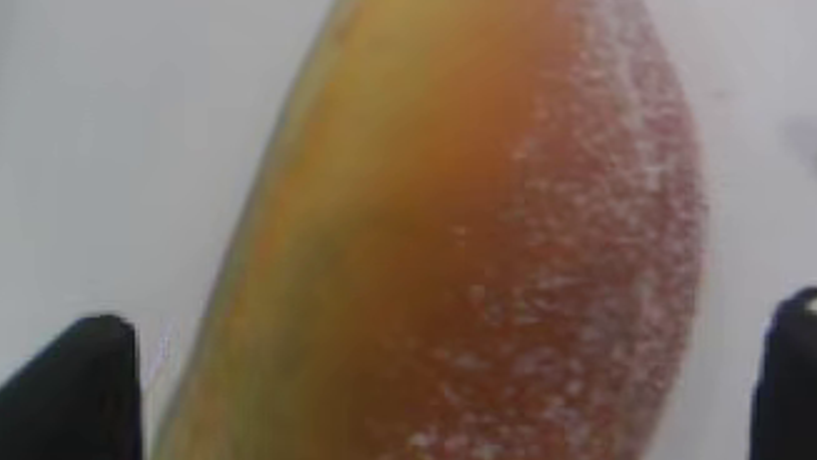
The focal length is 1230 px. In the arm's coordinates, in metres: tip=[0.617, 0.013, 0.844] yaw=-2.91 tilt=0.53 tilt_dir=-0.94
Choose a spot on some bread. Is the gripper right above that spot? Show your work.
Bread: pixel (410, 418)
Spot straight below the gripper: (484, 373)
Error right in the image ≈ -0.010 m
Error up in the image ≈ -0.006 m
Image right, in the arm's axes = (cos(yaw), sin(yaw)) = (cos(-2.91), sin(-2.91)) = (-0.973, -0.230)
Image up, in the arm's axes = (-sin(yaw), cos(yaw)) = (0.230, -0.973)
Move = error right × image right + error up × image up = -0.010 × (-0.973, -0.230) + (-0.006) × (0.230, -0.973) = (0.008, 0.008) m
Goal = tip + move = (0.617, 0.013) + (0.008, 0.008) = (0.625, 0.021) m
Length of the move = √(0.008² + 0.008²) = 0.011 m
Lined up (within 0.02 m)? 0.011 < 0.02, so yes
